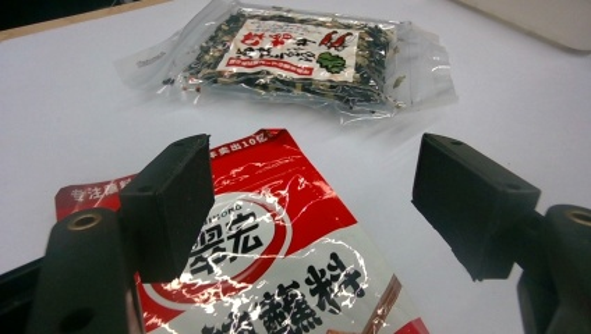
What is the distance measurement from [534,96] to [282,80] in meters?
0.23

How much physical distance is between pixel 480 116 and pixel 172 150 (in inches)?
9.99

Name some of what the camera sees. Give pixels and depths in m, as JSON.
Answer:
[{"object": "red bag", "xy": [293, 244], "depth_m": 0.172}]

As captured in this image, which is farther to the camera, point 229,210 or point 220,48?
point 220,48

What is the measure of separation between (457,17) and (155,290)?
42.6cm

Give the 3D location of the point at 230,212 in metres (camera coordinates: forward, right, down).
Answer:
(0.188, -0.040, 0.028)

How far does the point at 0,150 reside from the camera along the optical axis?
22.0 cm

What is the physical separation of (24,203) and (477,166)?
24.9 cm

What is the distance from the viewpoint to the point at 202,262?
0.543ft

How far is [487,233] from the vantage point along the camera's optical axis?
0.255 ft

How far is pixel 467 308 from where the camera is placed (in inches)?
6.13

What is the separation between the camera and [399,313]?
149 millimetres

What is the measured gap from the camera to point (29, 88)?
10.56 inches

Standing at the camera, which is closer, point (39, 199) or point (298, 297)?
point (298, 297)

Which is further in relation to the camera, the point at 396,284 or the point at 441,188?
the point at 396,284

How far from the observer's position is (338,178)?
20.9cm

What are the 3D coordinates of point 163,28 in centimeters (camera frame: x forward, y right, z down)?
(34.1, -14.9, -15.8)

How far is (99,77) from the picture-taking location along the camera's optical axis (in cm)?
28.0
